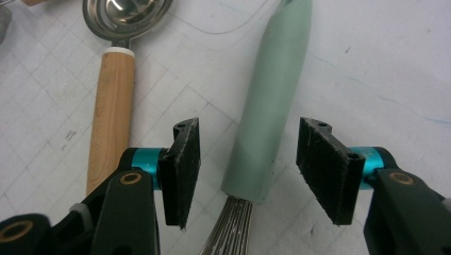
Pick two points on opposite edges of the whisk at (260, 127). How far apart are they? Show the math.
True size ≈ 2.0 cm
Edges: (241, 122), (281, 134)
Size in the image = √((281 − 241)² + (134 − 122)²) = 42 px
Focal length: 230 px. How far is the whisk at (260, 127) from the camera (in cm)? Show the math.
Distance = focal length × true size / size in the image = 230 × 2.0 / 42 = 11.0 cm
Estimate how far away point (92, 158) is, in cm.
13.1
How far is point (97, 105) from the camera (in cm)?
13.6
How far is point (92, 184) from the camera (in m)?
0.128
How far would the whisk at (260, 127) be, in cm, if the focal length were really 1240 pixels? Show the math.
Distance = focal length × true size / size in the image = 1240 × 2.0 / 42 = 59.0 cm
